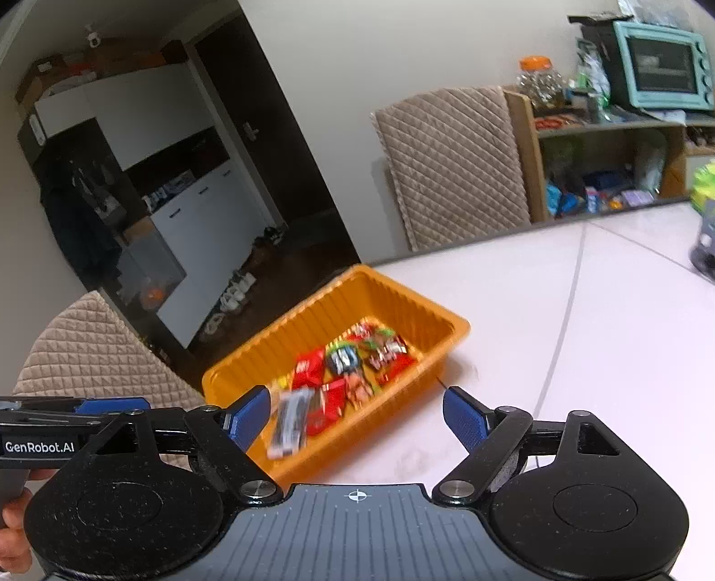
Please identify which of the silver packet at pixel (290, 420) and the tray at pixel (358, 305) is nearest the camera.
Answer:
the silver packet
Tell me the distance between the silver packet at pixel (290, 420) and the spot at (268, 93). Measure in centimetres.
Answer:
around 292.1 cm
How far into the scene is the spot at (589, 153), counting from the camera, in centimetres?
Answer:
around 104.0 cm
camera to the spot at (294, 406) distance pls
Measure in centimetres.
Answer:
around 36.6 cm
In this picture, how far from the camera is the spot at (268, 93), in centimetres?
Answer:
around 249.5 cm
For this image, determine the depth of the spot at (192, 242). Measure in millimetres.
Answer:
around 2204 mm
